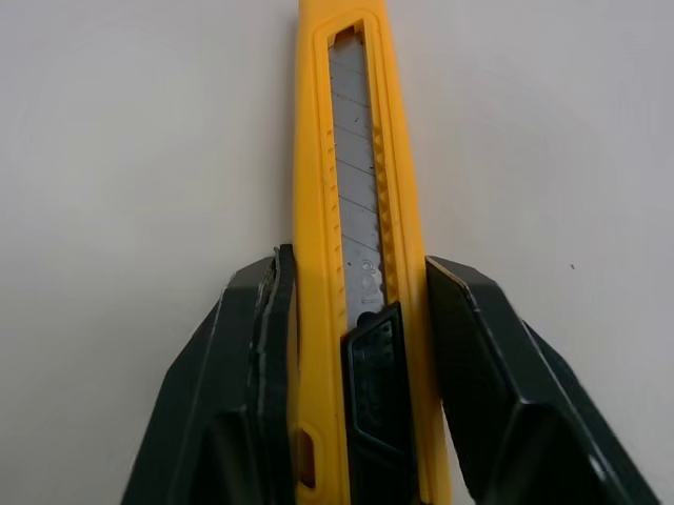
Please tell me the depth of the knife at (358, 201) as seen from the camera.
10 centimeters.
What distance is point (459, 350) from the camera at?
7 centimeters.
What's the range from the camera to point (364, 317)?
9 centimeters.
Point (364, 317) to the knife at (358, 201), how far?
3 centimeters.
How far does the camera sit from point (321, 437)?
8 centimeters.
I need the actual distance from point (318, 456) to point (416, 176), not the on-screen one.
7 centimeters.
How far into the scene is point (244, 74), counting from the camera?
11 centimeters.
